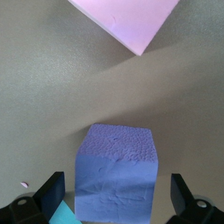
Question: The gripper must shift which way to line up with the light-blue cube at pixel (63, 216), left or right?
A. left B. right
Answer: A.

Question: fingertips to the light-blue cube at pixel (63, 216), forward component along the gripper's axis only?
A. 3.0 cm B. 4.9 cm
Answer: A.

